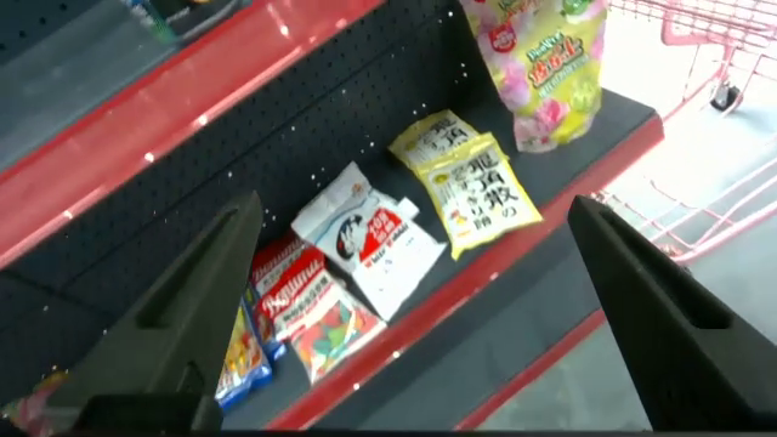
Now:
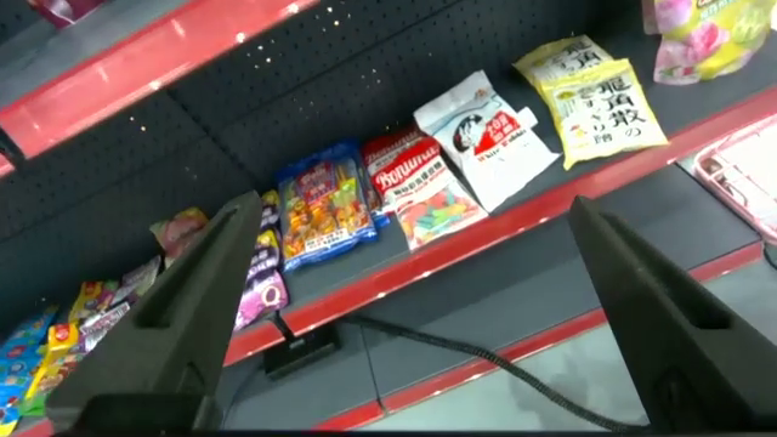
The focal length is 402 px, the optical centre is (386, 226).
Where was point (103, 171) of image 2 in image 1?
out of view
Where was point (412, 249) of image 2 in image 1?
[313, 381]
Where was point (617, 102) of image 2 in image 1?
[489, 181]
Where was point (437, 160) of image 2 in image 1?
[323, 275]
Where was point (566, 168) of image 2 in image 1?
[454, 258]
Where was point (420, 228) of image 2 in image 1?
[318, 355]
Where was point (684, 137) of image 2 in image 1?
[555, 207]
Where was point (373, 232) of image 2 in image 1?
[267, 369]
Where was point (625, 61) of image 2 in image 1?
[489, 135]
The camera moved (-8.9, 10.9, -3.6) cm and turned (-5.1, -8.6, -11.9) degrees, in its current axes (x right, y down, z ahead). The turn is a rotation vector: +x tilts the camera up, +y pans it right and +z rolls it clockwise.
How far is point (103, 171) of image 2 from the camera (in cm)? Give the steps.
Match in image 1: out of view, so can't triangulate
Depth by eye: about 69.9 cm
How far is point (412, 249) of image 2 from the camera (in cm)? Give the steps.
Match in image 1: (313, 381)
Lens distortion: small
Without the rotation = (313, 381) rotated by (5.1, 8.6, 11.9) degrees = (350, 327)
Parallax in y = 327 - 249 = 78 px
Pixels from centre = 327 - 226 = 101 px
Depth = (focal length * move down - pixels from centre * move ahead) / parallax = (402 * 10.9 - 101 * (-3.6)) / 78 = (4381.8 - (-363.6)) / 78 = 4745.4 / 78 = 60.8 cm
